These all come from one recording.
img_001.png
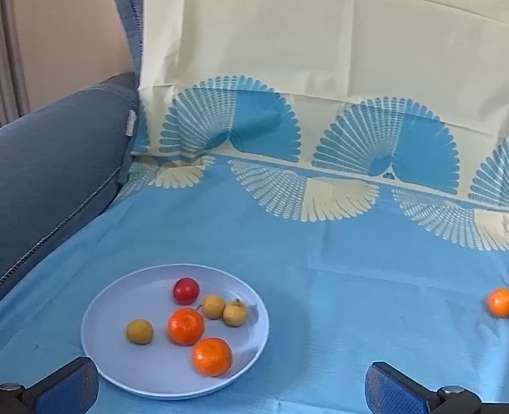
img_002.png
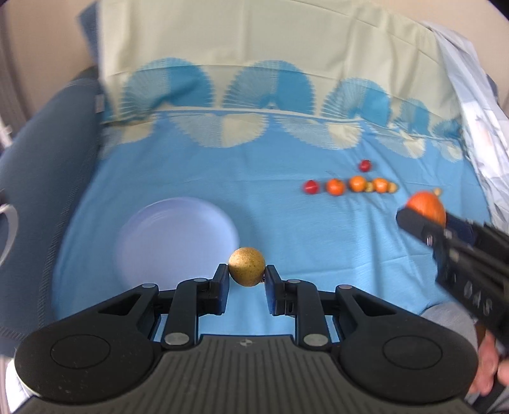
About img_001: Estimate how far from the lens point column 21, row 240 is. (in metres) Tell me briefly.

0.464 m, roughly.

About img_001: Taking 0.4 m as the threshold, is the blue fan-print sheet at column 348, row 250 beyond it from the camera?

Yes.

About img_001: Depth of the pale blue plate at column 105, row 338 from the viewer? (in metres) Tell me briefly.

Estimated at 0.390 m.

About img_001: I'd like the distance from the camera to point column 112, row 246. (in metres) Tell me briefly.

Point column 112, row 246 sits about 0.547 m away.

